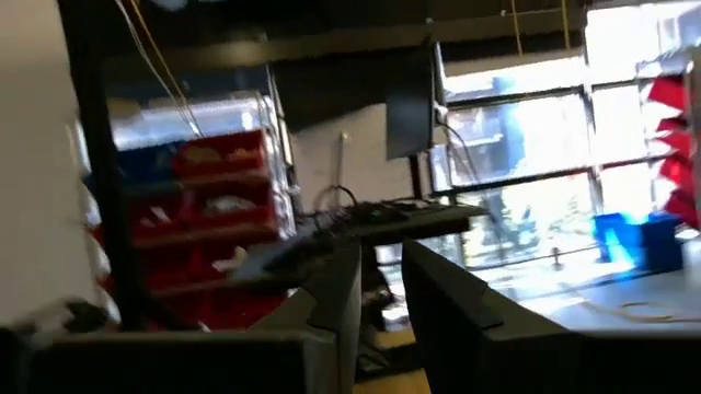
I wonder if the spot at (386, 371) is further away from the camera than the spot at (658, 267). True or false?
false
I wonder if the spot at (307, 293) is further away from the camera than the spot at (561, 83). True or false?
false
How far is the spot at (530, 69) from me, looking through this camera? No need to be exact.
roughly 3.3 m
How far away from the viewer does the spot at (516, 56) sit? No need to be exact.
roughly 3.3 m
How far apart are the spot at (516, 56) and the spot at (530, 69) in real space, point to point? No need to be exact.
roughly 0.2 m
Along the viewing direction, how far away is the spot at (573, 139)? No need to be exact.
roughly 3.4 m
